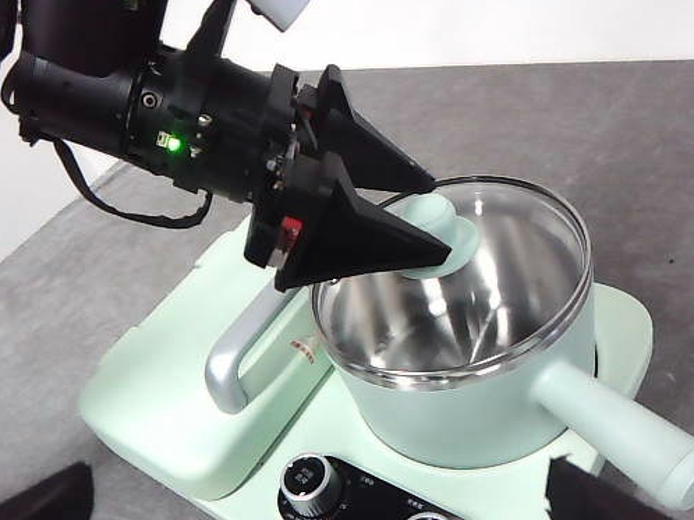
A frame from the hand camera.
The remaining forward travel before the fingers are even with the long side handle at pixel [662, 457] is 12.2 cm.
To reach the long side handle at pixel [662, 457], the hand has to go right.
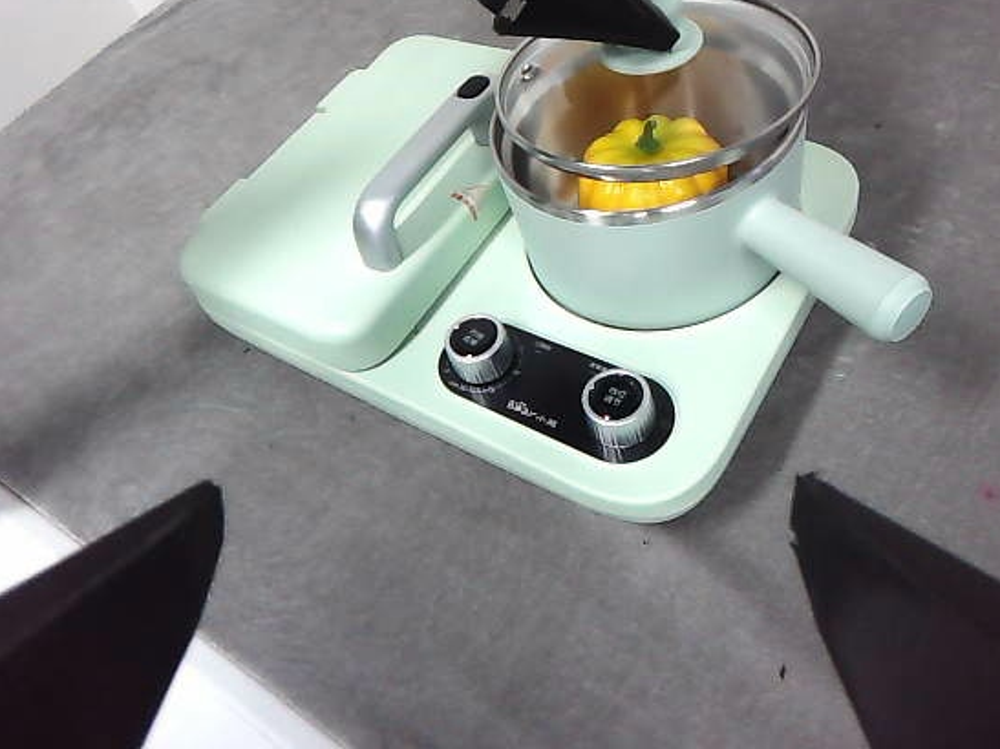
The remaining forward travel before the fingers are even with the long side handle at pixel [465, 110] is 37.6 cm.
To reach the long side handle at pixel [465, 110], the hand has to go left.
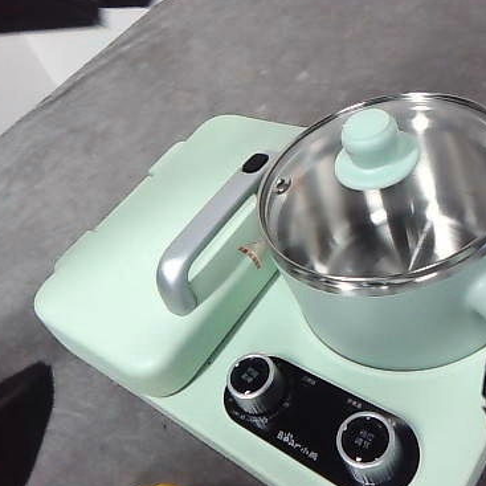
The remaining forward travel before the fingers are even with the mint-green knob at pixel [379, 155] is 21.4 cm.
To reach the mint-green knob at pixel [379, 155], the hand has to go right.
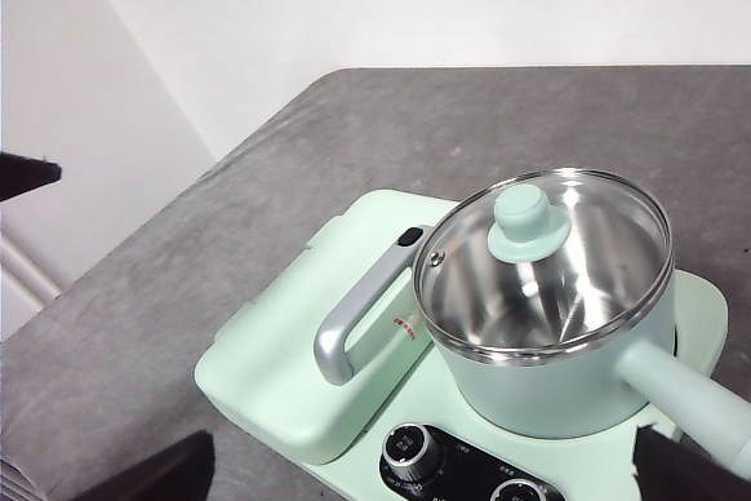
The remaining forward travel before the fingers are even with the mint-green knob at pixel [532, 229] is 21.5 cm.
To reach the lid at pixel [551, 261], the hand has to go right.
